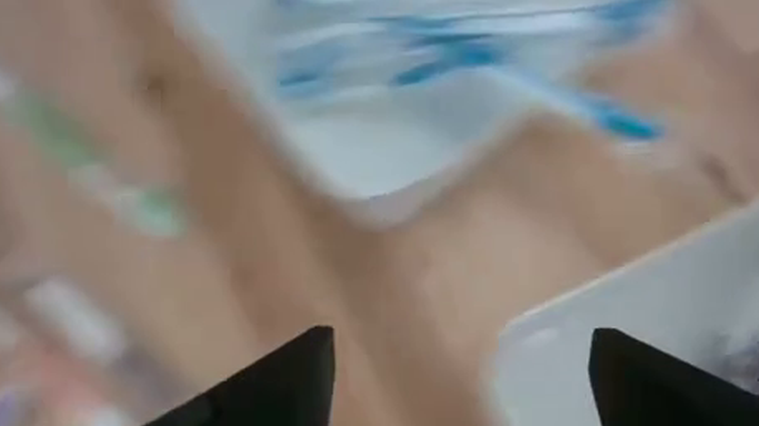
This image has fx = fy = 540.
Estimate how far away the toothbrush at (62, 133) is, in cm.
29.5
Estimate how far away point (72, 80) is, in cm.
30.2
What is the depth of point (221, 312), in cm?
27.4
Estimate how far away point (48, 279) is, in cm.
27.5
